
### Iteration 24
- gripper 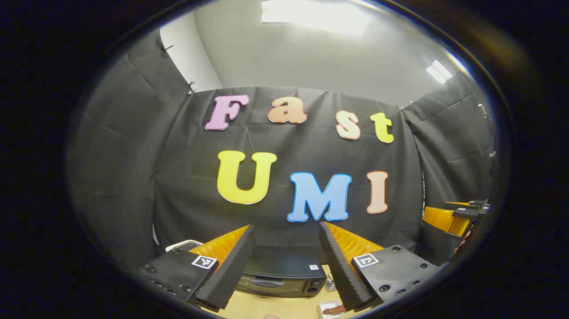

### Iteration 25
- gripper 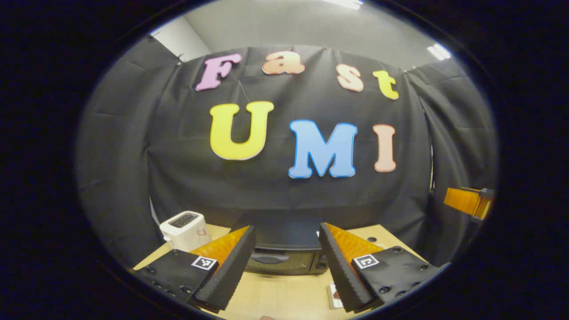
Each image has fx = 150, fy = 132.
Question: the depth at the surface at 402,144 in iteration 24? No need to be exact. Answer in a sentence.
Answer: It's about 76 cm away.

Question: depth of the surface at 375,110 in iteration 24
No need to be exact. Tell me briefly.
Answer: Close to 88 cm.

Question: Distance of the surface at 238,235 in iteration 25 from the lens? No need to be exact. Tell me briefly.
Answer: Around 12 cm.

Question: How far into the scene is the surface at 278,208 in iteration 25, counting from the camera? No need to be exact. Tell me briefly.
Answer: About 70 cm from the camera.

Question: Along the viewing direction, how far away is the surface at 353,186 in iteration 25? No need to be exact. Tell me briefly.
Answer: Approximately 69 cm.

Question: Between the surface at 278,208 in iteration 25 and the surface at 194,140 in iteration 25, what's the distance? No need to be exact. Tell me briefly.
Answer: approx 62 cm

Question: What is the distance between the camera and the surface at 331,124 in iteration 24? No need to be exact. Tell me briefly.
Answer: About 85 cm from the camera.

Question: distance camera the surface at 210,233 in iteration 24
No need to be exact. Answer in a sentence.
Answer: Its depth is about 65 cm.

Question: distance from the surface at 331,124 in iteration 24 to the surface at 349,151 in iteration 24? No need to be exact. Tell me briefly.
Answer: Close to 22 cm.

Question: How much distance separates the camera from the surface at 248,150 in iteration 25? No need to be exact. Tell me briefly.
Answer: About 67 cm.

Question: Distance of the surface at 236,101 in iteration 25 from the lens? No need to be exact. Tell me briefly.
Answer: Around 67 cm.

